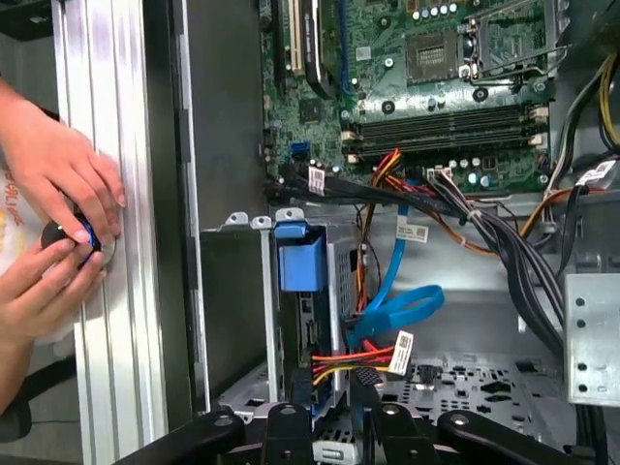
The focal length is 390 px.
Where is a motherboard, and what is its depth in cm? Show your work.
Location: (442, 81)
Edges: (263, 97), (552, 97)
Span in the image = 552 − 263 = 289 px
Physical span ≈ 24.6 cm
Depth = focal length × physical span / span in the image = 390 × 24.6 / 289 = 33.2 cm
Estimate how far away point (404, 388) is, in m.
0.296
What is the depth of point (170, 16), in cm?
22.4
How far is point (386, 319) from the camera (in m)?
0.188
